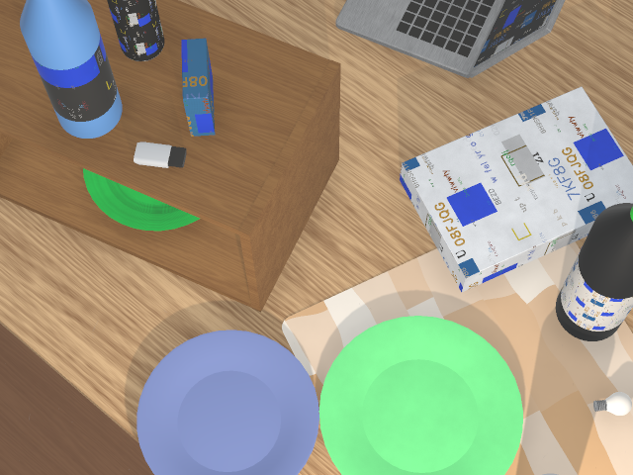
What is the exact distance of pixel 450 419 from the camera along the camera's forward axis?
1.494 meters

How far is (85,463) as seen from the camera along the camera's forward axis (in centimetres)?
222.1

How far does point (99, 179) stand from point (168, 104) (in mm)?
255

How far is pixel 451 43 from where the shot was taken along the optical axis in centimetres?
170.8

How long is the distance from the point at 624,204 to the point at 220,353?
0.538 metres

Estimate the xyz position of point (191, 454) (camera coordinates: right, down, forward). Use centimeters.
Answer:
(-15.6, 27.0, 148.1)

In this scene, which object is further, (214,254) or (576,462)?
(214,254)

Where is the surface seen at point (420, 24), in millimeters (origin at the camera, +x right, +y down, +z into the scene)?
(151, -308, 1721)

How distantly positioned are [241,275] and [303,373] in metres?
0.160

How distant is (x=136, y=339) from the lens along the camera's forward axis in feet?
5.071

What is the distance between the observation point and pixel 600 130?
1.602 meters

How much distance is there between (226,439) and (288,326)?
16.9 cm

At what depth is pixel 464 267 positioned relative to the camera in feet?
4.998

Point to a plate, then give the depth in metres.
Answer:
[420,402], 1.503 metres

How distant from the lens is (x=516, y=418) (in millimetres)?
1479

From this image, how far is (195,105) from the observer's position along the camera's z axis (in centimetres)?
131.7

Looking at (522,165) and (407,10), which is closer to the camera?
(522,165)

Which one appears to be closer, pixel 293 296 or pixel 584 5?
pixel 293 296
